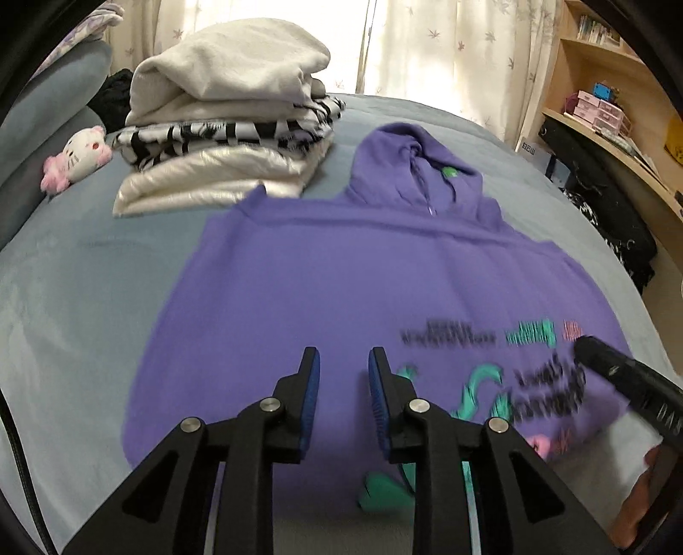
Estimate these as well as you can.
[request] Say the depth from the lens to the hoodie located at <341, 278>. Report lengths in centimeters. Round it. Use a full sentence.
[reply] The distance between the lens and the hoodie located at <341, 278> is 20 centimeters.
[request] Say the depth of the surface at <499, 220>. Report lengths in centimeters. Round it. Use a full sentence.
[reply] The distance between the lens and the surface at <499, 220> is 33 centimeters.
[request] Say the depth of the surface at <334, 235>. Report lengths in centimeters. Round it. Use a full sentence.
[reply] The distance between the lens and the surface at <334, 235> is 23 centimeters.
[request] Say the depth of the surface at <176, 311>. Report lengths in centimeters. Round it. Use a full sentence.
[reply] The distance between the lens and the surface at <176, 311> is 16 centimeters.
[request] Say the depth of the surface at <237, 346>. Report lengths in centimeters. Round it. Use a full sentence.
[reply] The distance between the lens and the surface at <237, 346> is 16 centimeters.
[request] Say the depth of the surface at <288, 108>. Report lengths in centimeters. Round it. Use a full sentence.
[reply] The distance between the lens and the surface at <288, 108> is 24 centimeters.
